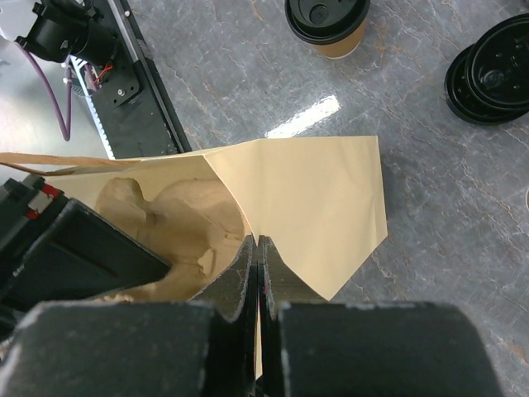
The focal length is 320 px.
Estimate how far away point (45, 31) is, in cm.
41.3
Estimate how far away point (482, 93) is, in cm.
33.0
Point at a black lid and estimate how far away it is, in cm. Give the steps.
Position in the image: (322, 22)
Endpoints: (288, 22), (361, 22)
Size in pixels = 361 − 288 = 73 px
Real size ≈ 7.6 cm
Depth = focal length × real size / size in pixels = 320 × 7.6 / 73 = 33.3 cm
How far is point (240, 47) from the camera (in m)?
0.466
